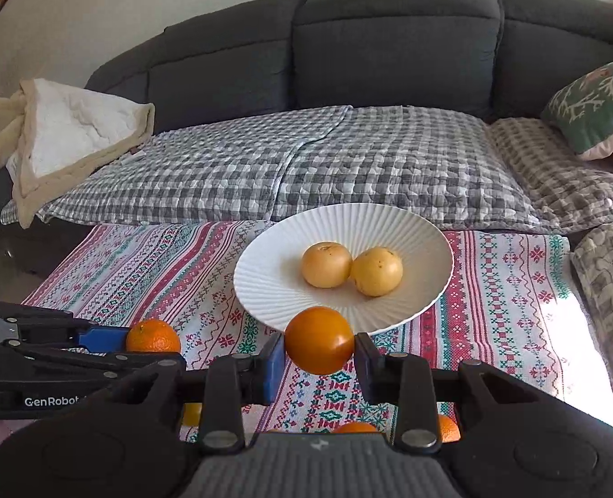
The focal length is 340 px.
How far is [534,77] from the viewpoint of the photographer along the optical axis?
0.61 m

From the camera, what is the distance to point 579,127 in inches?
13.62

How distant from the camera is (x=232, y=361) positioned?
0.09m

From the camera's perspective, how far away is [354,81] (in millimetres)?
814

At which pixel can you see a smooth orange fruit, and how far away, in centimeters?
[319,340], 13.3 centimeters

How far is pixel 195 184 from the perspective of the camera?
53.0 cm

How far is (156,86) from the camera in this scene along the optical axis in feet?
3.45

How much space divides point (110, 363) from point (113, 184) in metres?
0.66

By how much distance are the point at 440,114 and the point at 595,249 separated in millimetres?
538

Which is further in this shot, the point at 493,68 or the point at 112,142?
the point at 112,142

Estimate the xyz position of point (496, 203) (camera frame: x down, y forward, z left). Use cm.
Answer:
(-5.6, 35.3, -22.5)

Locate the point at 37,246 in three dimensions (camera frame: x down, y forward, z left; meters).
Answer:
(-0.018, 0.845, 0.887)

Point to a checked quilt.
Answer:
[321, 168]

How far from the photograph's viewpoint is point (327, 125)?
701 millimetres

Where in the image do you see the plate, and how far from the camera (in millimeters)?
(262, 267), 349 millimeters

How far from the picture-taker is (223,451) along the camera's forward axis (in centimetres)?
5.2

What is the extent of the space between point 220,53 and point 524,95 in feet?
3.00

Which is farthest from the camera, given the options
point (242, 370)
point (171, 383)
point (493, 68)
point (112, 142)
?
point (112, 142)

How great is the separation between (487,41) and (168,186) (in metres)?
0.81

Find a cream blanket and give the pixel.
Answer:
(63, 136)

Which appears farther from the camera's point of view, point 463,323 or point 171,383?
point 463,323
